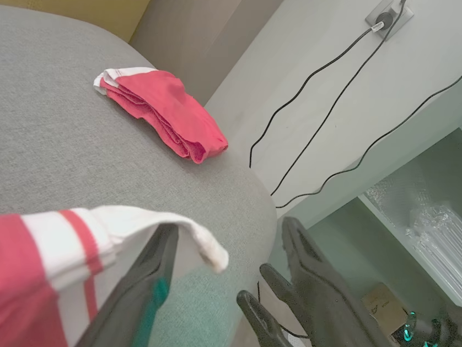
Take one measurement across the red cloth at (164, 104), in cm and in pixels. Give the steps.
Real span ≈ 15.3 cm
Edge pixels: (129, 75), (221, 152)
Apparent span = √((221 − 129)² + (152 − 75)²) = 120 px
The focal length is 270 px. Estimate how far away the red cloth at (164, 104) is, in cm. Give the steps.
Depth = focal length × real span ÷ apparent span = 270 × 15.3 ÷ 120 = 34.4 cm
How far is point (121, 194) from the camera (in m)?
0.262
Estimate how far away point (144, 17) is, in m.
0.685
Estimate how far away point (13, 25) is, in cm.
31.2
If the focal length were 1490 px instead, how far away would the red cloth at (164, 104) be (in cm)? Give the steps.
Depth = focal length × real span ÷ apparent span = 1490 × 15.3 ÷ 120 = 190.0 cm
